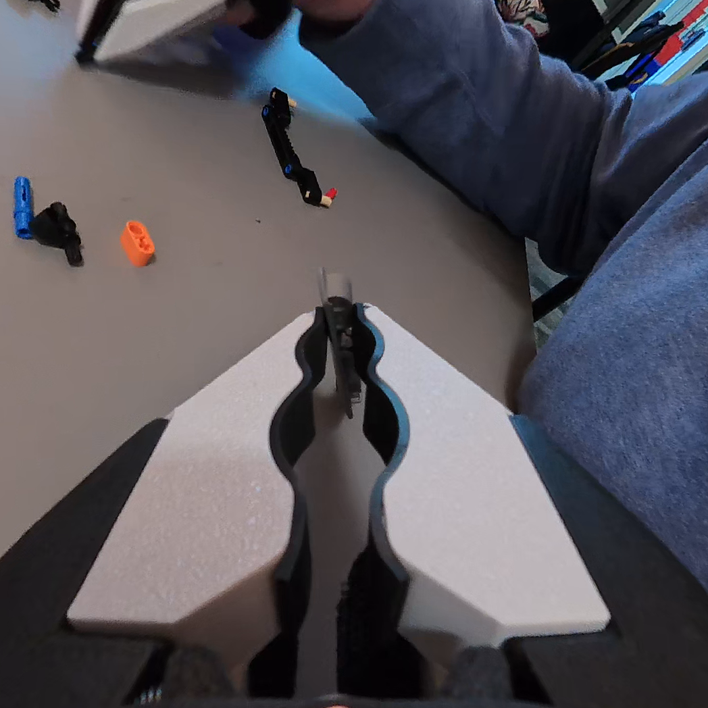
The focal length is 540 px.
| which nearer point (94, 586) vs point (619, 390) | point (94, 586) |
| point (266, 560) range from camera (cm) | 6.9 |
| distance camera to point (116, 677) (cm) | 5.6 |
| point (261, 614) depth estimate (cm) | 6.9 |
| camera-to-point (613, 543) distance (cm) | 7.3 |
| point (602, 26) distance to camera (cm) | 158.3 |
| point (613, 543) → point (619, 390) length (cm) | 20.8 |
